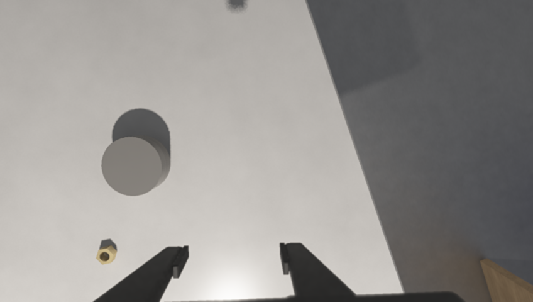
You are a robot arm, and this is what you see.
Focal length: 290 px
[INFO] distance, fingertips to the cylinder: 131 millimeters
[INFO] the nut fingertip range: 177 millimeters
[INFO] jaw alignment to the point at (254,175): 9 millimeters right, 9 millimeters up
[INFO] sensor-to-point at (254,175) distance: 245 millimeters
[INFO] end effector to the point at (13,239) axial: 123 millimeters
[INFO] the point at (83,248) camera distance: 249 millimeters
